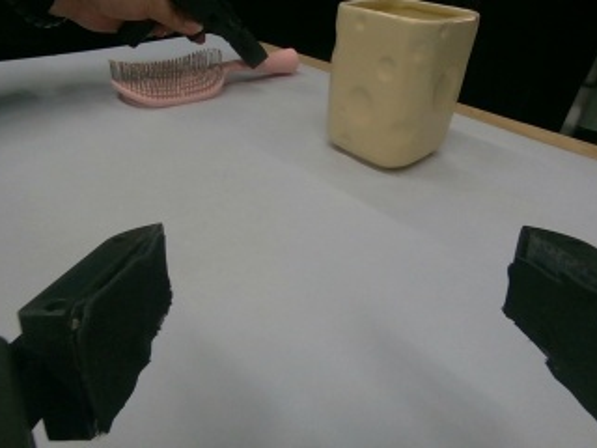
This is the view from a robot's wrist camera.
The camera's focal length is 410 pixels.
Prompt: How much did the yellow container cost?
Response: Can't tell from the photo.

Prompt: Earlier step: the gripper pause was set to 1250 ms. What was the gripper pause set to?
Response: 1250 ms

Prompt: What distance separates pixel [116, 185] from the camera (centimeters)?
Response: 28

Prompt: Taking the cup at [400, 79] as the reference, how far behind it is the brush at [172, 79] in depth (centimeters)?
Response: 15

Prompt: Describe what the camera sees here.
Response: A pale yellow cup with round dimples and a pink brush sit on a white tabletop against a dark background. A hand holding something black is near the brush at the top left. Two dark gripper fingers show at the left and right edges.

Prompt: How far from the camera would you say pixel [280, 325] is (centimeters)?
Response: 19

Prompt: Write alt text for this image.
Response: A robot gripper's view of a white table with a pink brush and a dimpled yellow cup.

